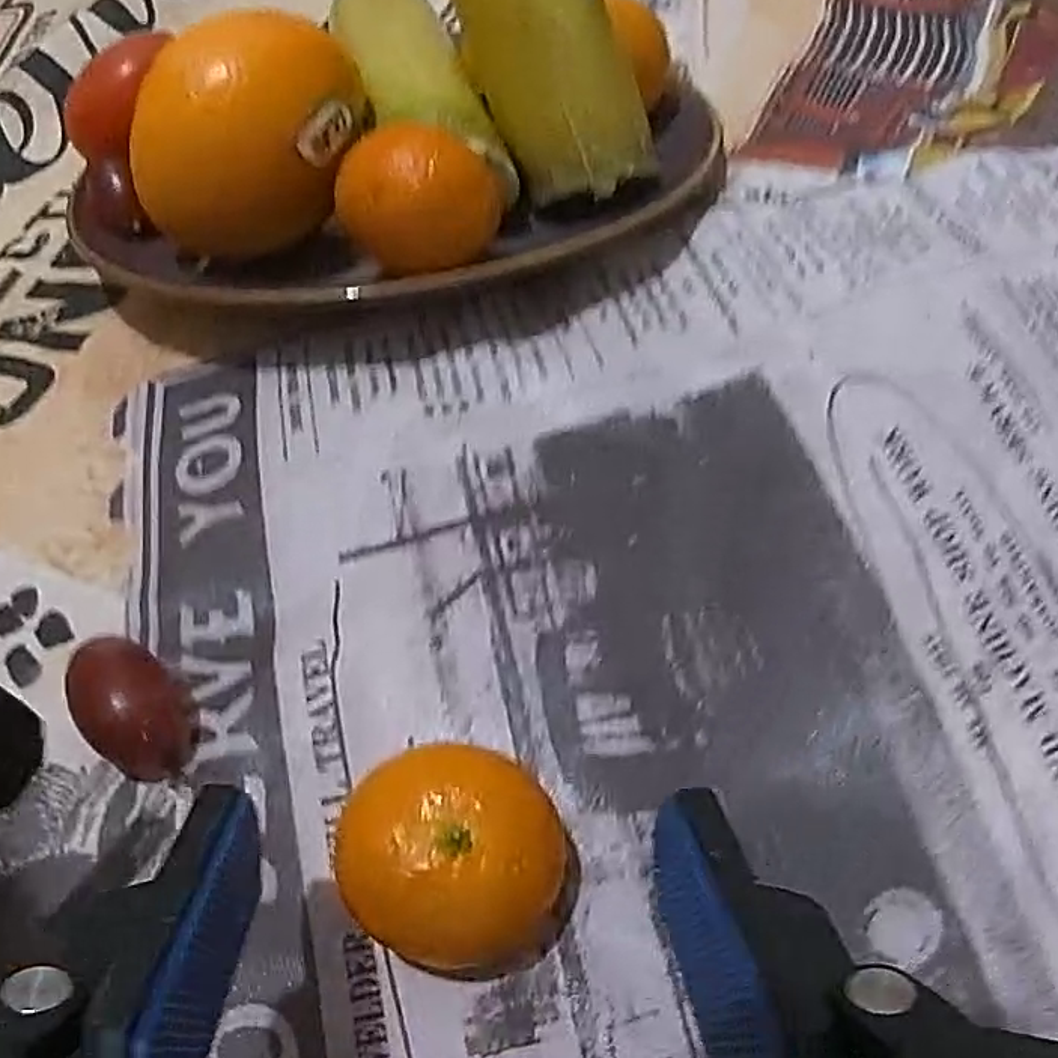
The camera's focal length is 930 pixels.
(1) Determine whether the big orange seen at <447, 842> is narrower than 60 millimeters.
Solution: yes
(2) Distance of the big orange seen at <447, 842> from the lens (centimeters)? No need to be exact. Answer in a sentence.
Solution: From the viewpoint of this photo, the big orange seen at <447, 842> is 12 centimeters away.
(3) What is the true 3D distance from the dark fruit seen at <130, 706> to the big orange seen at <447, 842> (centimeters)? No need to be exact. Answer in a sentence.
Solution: The vector from the dark fruit seen at <130, 706> to the big orange seen at <447, 842> has a length of 6 centimeters.
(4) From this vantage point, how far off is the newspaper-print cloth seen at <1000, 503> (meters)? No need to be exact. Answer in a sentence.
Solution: The camera sees the newspaper-print cloth seen at <1000, 503> at a depth of 0.16 meters.
